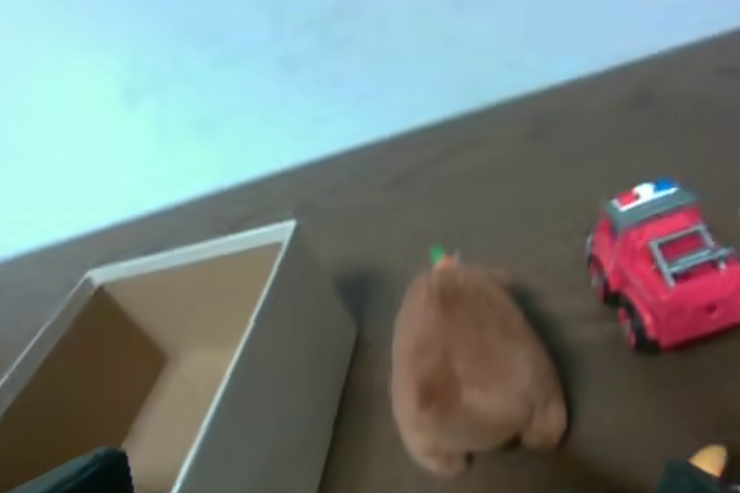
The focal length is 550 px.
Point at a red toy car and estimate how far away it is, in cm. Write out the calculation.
Location: (685, 292)
Endpoints: (620, 195), (712, 333)
Size in the image = √((712 - 620)² + (333 - 195)²) = 166 px
Actual size ≈ 8.2 cm
Distance from the camera = focal length · actual size / size in the image = 550 · 8.2 / 166 = 27.2 cm
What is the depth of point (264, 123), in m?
0.615
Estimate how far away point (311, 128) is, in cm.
61.2
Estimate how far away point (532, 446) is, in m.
0.278
